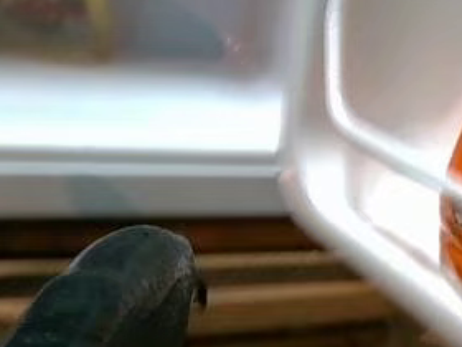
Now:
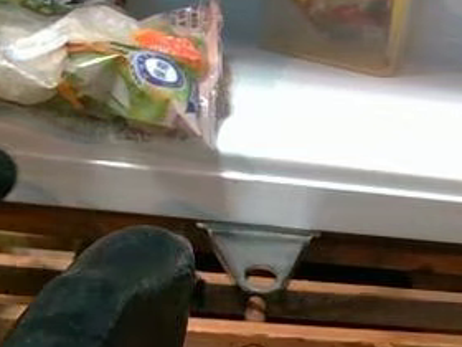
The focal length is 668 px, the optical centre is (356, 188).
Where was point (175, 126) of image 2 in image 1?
out of view
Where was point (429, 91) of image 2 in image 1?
[131, 76]
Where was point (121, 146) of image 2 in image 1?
out of view
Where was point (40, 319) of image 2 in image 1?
on the gripper
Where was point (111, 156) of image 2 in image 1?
out of view
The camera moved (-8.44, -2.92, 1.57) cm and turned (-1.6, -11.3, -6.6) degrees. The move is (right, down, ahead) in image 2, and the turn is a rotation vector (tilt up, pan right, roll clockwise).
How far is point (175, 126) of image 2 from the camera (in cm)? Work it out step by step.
Same point in image 1: out of view, so can't triangulate
Depth ≈ 26.5 cm
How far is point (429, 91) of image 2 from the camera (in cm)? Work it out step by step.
Same point in image 1: (131, 76)
Lens distortion: small
With the camera's turn undone = (131, 76) rotated by (1.6, 11.3, 6.6) degrees = (284, 45)
Shift in x = 284 − 429 = -145 px
Pixels from centre = 284 − 356 = -72 px
Depth = (focal length × move right − pixels from centre × move ahead) ÷ shift = (668 × (-8.44) − (-72) × 1.57) ÷ (-145) = (-5637.92 − (-113.04)) ÷ (-145) = -5524.88 ÷ (-145) = 38.1 cm
